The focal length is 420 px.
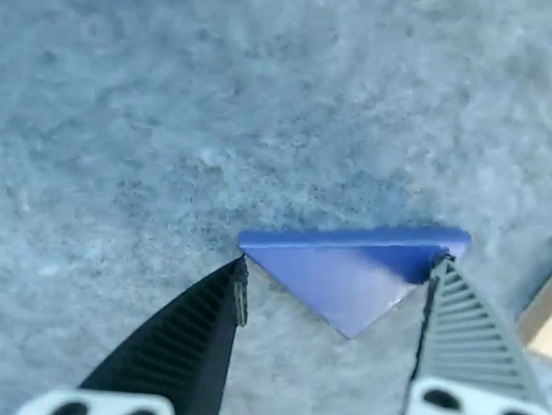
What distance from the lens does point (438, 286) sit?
0.10m

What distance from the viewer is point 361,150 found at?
0.12 m

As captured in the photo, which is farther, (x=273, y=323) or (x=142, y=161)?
(x=273, y=323)

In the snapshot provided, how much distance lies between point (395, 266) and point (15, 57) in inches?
4.49

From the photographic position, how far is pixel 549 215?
12.4cm

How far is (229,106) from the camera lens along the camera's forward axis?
0.365ft

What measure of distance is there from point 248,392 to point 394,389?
1.99 inches

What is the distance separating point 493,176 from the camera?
11.9 cm

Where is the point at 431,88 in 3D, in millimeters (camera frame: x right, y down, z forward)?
(40, -30, 110)

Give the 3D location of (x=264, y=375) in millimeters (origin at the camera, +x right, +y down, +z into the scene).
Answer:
(-4, 58, 146)

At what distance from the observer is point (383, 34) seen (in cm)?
10.5

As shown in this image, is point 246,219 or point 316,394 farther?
point 316,394

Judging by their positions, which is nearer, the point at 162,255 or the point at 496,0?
the point at 496,0

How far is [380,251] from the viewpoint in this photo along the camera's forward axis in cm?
11.9

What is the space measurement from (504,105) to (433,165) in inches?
0.89

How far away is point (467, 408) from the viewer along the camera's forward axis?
2.83 inches

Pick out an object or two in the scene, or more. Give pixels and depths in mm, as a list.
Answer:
- tray [548, 321]: 127 mm
- triangle [343, 283]: 123 mm

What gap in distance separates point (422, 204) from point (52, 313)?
11.9 cm
